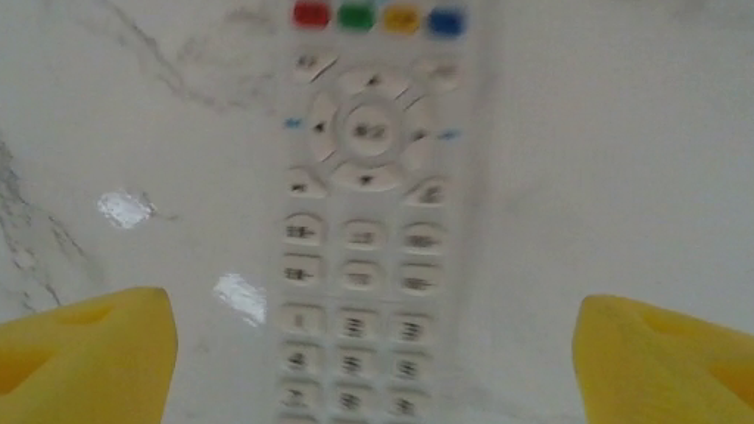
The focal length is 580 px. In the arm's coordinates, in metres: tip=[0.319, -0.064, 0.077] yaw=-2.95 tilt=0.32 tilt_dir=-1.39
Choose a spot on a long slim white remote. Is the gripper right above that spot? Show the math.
Long slim white remote: pixel (370, 174)
Spot straight below the gripper: (377, 206)
Error right in the image ≈ -0.002 m
Error up in the image ≈ 0.009 m
Image right, in the arm's axes = (cos(yaw), sin(yaw)) = (cos(-2.95), sin(-2.95)) = (-0.982, -0.190)
Image up, in the arm's axes = (-sin(yaw), cos(yaw)) = (0.190, -0.982)
Move = error right · image right + error up · image up = -0.002 · (-0.982, -0.190) + 0.009 · (0.190, -0.982) = (0.004, -0.008) m
New position = tip + move = (0.319, -0.064) + (0.004, -0.008) = (0.323, -0.072) m
Length of the move = √(0.004² + (-0.008)²) = 0.009 m
Lined up (within 0.02 m)? 0.009 < 0.02, so yes
